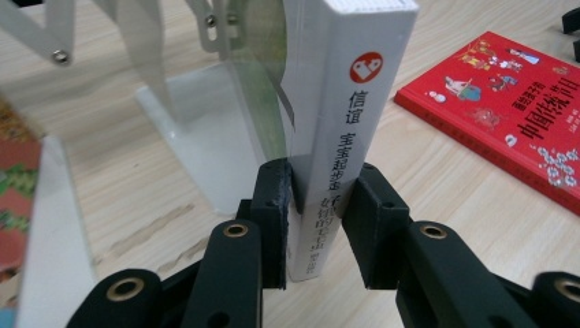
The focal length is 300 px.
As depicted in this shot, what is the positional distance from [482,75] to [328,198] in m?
0.247

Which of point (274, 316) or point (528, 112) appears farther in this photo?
point (528, 112)

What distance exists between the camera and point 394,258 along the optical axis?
78mm

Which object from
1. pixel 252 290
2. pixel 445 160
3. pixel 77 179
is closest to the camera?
pixel 252 290

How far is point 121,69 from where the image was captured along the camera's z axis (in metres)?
0.247

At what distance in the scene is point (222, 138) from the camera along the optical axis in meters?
0.203

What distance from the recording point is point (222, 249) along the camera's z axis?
6.3cm

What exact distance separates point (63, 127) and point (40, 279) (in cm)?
10.8

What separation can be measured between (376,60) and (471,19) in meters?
0.395

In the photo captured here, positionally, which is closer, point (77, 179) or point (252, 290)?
point (252, 290)

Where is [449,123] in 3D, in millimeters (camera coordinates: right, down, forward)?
(117, -30, 217)

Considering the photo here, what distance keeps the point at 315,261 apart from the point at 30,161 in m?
0.171

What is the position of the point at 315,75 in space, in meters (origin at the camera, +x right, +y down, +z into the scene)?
(0.005, -0.019, 0.063)

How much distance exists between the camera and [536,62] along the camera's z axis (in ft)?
0.922

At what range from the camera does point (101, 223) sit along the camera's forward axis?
0.159 meters

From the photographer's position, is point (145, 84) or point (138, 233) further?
point (145, 84)

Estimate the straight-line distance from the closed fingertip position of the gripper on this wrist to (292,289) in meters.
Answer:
0.063

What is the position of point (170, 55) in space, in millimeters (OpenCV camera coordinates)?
(-107, -97, 264)

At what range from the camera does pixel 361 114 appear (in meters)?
0.067

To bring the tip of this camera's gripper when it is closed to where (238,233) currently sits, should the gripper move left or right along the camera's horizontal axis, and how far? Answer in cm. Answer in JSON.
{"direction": "left", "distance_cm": 2.2}

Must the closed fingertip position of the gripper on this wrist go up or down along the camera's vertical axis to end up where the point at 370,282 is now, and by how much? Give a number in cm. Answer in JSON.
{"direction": "down", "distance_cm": 2.4}

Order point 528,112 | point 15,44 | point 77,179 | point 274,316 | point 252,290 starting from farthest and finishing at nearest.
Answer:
1. point 15,44
2. point 528,112
3. point 77,179
4. point 274,316
5. point 252,290

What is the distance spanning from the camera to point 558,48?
325 mm

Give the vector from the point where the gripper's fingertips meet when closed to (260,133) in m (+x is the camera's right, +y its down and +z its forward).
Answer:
(-0.028, -0.027, 0.077)

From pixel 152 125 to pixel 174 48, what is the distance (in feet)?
0.333

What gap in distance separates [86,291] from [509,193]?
0.246 meters

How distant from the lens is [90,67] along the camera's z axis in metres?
0.245
